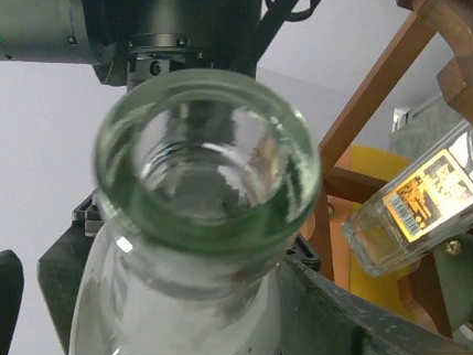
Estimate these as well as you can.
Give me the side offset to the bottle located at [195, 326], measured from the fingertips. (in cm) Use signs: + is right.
1.2

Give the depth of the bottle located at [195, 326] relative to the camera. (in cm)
9.7

